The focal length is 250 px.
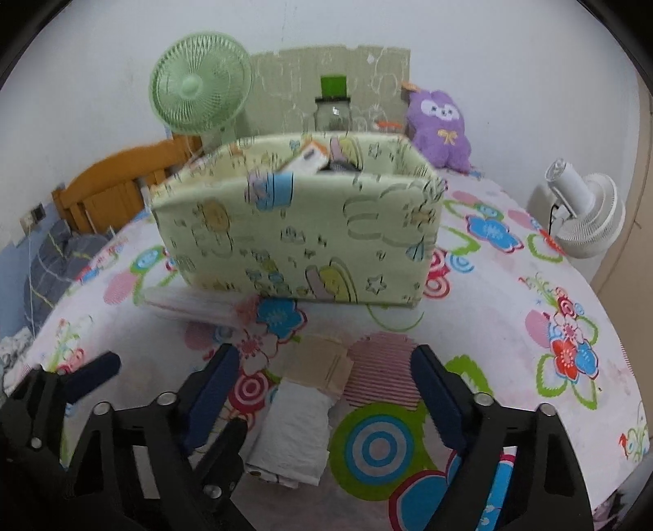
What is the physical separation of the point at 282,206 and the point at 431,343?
0.130 m

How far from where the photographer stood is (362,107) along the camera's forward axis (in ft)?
1.652

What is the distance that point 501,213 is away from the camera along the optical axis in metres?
0.300

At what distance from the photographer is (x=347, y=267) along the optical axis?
0.161m

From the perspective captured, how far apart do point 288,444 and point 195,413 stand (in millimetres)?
59

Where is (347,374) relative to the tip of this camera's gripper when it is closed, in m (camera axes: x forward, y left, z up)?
(0.008, -0.012, -0.018)

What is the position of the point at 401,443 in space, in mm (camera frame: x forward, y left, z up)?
(110, -41, -88)

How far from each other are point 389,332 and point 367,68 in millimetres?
602

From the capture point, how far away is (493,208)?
0.312 meters

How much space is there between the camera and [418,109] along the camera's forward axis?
1.399 ft

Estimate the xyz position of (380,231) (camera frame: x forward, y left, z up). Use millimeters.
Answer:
(139, -32, 28)

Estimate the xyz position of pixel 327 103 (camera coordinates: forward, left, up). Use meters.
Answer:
(0.397, -0.005, 0.337)

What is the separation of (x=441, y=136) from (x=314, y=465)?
0.549 meters

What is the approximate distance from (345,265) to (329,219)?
3.4 cm

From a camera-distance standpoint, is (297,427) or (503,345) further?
(503,345)

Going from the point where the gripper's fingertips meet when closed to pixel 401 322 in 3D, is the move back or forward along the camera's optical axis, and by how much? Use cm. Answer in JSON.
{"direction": "forward", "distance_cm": 4.4}

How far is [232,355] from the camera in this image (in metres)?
0.099

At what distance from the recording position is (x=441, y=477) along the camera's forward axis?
3.57 inches

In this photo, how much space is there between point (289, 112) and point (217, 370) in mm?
633

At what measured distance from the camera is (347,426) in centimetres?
12.1

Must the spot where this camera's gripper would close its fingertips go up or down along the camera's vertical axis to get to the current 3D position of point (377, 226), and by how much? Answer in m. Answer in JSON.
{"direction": "up", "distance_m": 0.067}

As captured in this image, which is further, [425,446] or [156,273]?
[156,273]

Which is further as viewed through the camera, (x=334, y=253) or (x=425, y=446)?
(x=334, y=253)

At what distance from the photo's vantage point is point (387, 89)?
0.463 meters

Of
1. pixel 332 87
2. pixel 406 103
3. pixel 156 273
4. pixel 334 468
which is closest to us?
pixel 334 468

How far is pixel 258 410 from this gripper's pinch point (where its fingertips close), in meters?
0.056

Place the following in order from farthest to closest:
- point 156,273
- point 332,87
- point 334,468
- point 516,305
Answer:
point 332,87 → point 156,273 → point 516,305 → point 334,468
